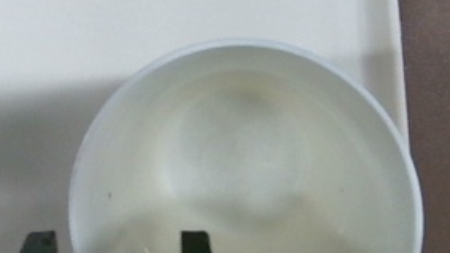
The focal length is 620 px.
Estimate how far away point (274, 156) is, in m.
0.206
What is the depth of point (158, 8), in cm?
22.2
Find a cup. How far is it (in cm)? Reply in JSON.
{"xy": [253, 144], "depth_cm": 20.8}
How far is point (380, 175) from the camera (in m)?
0.149
